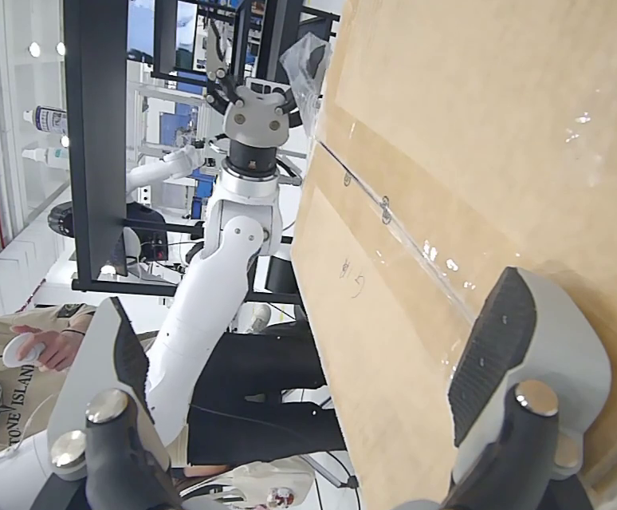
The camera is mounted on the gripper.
Q1. How much farther from the camera is pixel (477, 134) than pixel (535, 49)? (Unit: mm) Answer in JSON.
A1. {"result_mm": 23}

Q2. Tell me the distance from the viewpoint to pixel (331, 213). (Unit: mm) Answer in JSON.
A2. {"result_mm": 274}

Q3. I'd like to know the distance between pixel (535, 49) and pixel (477, 134). (Unit: mm) Answer in JSON.
A3. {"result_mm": 31}

Q4. how far between pixel (408, 174) and pixel (72, 173)
(Unit: mm) Answer in JSON.
A4. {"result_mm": 688}

